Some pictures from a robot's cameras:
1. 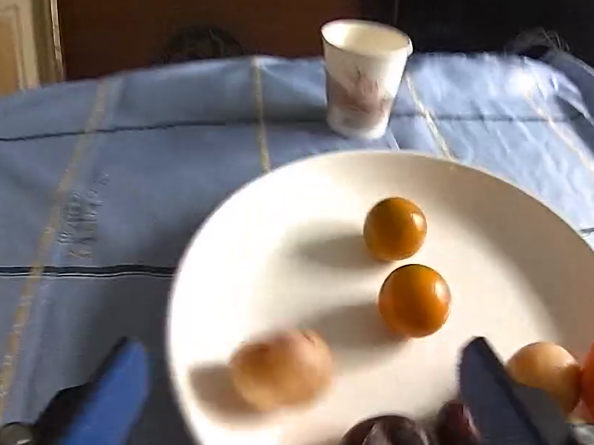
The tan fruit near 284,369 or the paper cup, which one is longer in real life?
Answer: paper cup
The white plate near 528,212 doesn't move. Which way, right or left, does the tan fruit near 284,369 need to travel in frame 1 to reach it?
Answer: right
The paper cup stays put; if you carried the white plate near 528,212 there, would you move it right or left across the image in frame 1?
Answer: left
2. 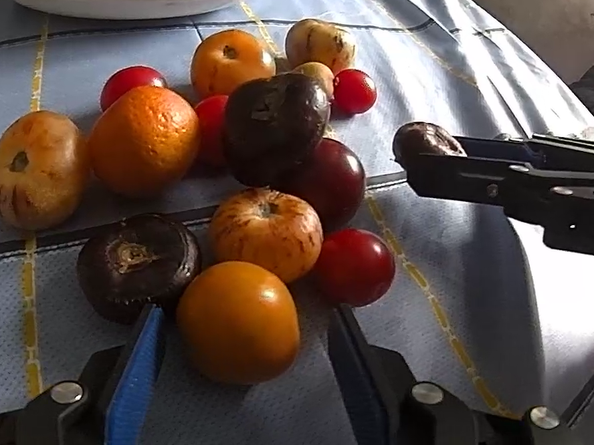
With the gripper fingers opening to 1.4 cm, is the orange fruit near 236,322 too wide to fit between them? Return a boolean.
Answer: true
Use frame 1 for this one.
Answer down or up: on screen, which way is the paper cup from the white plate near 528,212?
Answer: up
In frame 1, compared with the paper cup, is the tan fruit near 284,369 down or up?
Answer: down
